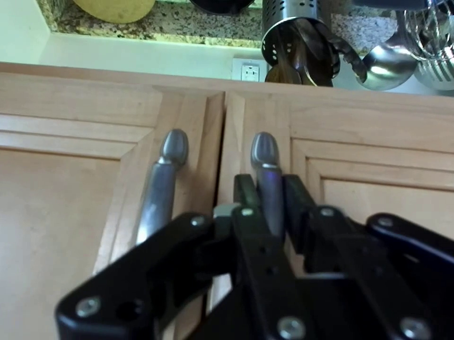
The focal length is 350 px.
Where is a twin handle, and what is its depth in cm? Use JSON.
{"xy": [161, 186], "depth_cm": 16.2}
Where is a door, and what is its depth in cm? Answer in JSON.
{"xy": [445, 217], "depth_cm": 19.1}
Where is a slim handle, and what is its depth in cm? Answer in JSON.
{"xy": [270, 184], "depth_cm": 16.5}
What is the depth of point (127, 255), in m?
0.101
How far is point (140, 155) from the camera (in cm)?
20.2
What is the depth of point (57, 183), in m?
0.202
